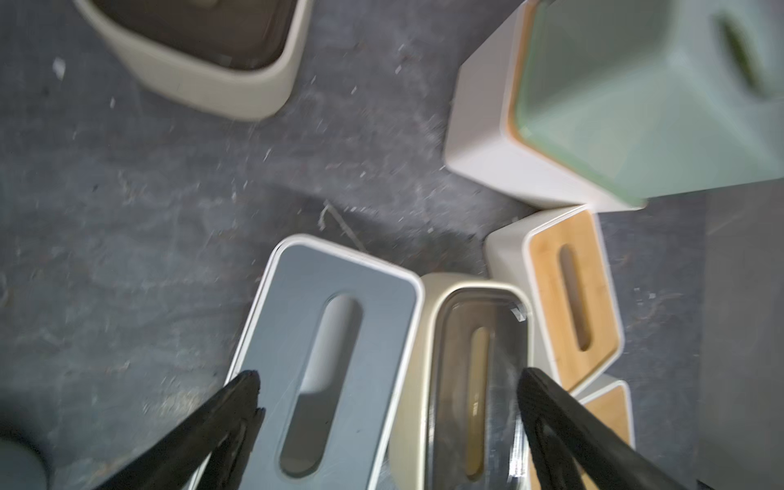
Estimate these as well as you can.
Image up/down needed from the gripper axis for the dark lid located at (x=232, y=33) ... up
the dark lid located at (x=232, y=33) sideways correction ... 10.1 centimetres to the left
